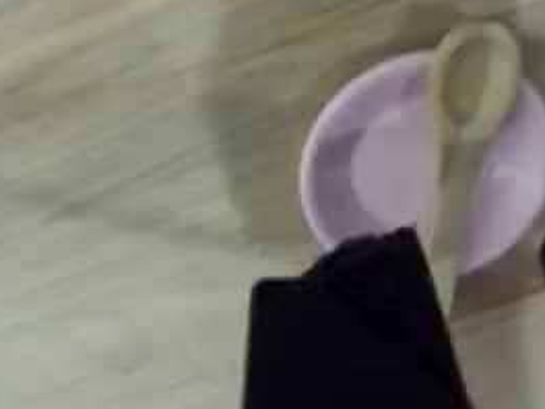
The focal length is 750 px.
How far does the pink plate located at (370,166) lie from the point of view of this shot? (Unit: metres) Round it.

The camera is 0.23 metres from the pink plate located at (370,166).

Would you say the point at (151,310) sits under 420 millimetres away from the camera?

Yes

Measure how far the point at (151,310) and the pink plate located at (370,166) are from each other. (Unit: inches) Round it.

roughly 4 inches

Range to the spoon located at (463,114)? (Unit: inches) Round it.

8 inches from the camera.

